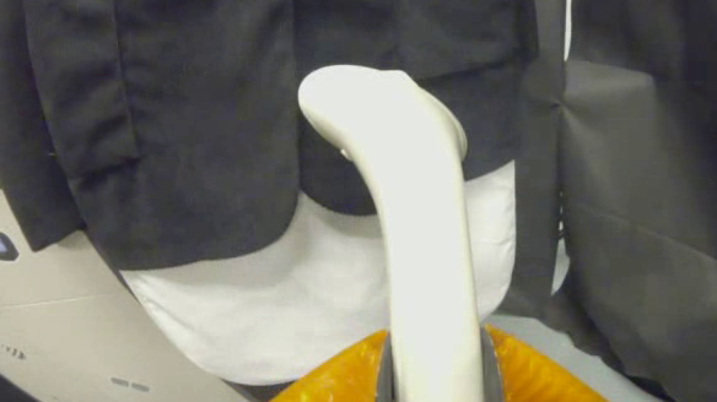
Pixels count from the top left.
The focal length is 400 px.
Question: The white undergarment near column 260, row 304 is how far from the camera? [metres] Return JSON.
Answer: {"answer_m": 0.309}

Question: Checking: how far is the dark jacket near column 260, row 34 from my camera right now? [metres] Return JSON.
Answer: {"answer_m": 0.214}

Question: Which is nearer to the camera, would you say: the spot at pixel column 706, row 151 or the garment steamer near column 420, row 267? Return JSON.
Answer: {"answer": "garment steamer near column 420, row 267"}

Question: Calculate the distance from the white undergarment near column 260, row 304 to the dark jacket near column 260, row 34. [metres] Return JSON.
Answer: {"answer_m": 0.230}

Question: The spot at pixel column 546, row 223 is less than 0.6 metres from camera, true? Return JSON.
Answer: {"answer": false}

Question: How much greater is the camera distance to the spot at pixel column 538, row 272 than to the spot at pixel column 308, row 43? [metres] Return JSON.
Answer: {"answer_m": 0.785}

